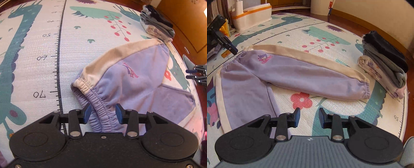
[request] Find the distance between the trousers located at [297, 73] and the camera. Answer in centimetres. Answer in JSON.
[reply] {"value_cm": 30.1}
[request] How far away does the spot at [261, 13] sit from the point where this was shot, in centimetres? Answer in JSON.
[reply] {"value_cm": 59.8}
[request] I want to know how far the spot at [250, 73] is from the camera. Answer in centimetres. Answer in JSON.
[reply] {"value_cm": 28.6}
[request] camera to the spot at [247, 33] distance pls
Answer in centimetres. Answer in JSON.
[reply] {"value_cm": 52.6}
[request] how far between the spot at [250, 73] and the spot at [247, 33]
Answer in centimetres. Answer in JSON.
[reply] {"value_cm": 49.2}
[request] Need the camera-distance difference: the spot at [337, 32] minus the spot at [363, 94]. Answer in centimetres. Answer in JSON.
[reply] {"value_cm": 33.7}
